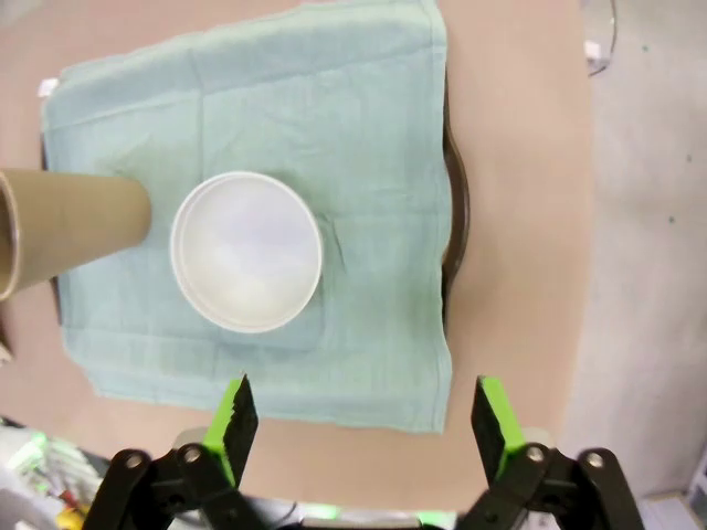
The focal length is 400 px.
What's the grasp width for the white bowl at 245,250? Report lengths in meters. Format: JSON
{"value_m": 0.117}
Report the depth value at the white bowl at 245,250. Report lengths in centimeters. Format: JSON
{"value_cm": 31.2}
